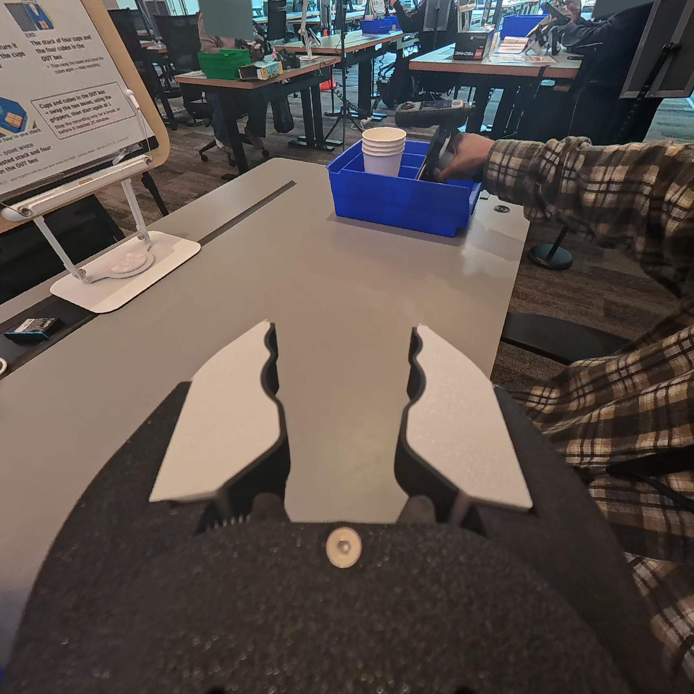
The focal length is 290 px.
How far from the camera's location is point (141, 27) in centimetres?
353.1

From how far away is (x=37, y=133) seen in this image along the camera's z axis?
0.367 m

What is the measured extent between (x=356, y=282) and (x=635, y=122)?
2064 millimetres

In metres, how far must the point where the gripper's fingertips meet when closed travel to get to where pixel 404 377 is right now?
0.251

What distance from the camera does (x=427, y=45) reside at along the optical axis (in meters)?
3.195

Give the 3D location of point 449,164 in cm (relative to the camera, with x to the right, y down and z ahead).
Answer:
(18.5, -33.1, 52.7)

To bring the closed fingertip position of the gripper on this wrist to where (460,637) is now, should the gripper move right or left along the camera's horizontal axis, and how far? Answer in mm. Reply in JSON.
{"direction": "right", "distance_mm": 17}

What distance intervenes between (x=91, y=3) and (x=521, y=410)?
0.690 meters

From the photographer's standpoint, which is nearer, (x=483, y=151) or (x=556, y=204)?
(x=556, y=204)

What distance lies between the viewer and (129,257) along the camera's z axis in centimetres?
55.4

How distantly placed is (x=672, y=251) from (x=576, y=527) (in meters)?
0.473

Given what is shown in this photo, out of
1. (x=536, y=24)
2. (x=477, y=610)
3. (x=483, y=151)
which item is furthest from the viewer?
(x=536, y=24)

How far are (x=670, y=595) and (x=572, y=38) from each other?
204.6 centimetres

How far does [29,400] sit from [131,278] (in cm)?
24.7

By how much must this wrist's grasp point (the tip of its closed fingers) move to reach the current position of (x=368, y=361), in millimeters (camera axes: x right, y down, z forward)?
(30, 29, 253)

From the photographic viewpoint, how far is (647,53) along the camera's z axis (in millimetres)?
1158

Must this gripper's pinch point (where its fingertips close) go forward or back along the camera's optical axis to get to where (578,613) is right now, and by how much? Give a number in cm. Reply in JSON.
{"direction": "back", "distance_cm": 9.8}

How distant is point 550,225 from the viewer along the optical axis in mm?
2017

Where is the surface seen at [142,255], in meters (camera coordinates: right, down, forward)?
(-0.392, -0.177, 0.559)

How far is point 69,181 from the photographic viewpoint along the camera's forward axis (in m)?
0.404

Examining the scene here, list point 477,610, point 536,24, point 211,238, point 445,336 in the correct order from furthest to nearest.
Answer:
point 536,24 > point 211,238 > point 445,336 > point 477,610

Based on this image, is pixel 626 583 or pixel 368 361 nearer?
pixel 626 583

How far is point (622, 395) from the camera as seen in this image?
1.009 feet

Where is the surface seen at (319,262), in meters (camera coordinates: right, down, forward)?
(-0.052, -0.157, 0.545)

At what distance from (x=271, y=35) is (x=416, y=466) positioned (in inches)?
232.02

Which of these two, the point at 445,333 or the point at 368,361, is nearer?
the point at 368,361

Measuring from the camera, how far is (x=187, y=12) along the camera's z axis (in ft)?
12.327
